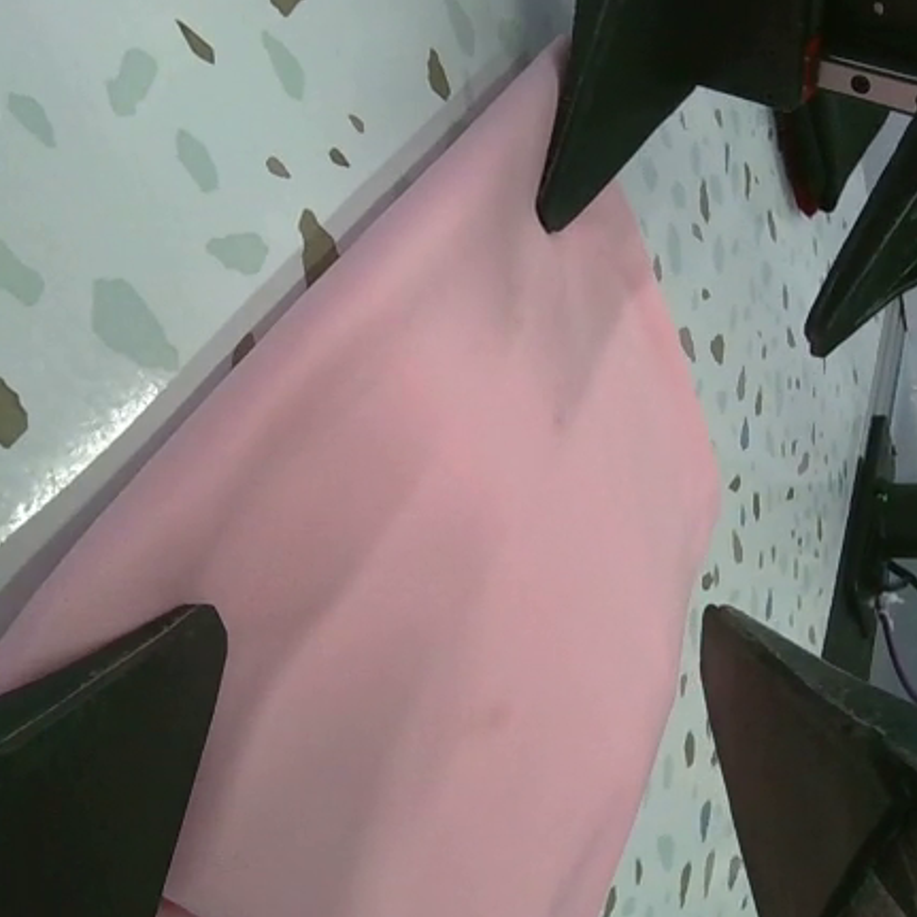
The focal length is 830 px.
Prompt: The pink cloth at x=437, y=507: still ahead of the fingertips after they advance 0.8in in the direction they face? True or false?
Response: True

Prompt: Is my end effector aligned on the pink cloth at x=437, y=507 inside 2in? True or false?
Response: True

